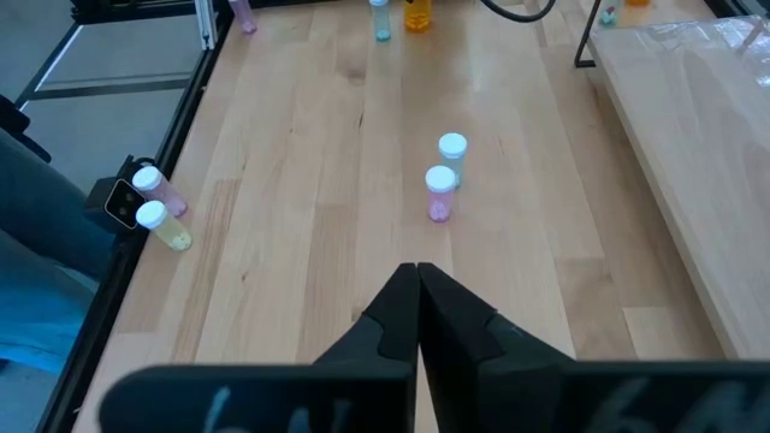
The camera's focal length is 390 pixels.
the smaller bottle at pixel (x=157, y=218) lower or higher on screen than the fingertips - higher
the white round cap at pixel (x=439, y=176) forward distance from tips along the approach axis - 10 inches
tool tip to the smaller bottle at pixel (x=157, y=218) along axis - 10 inches
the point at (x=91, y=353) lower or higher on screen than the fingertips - lower
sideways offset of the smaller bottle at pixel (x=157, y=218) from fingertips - 9 inches left
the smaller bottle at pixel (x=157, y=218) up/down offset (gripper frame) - 3 inches down
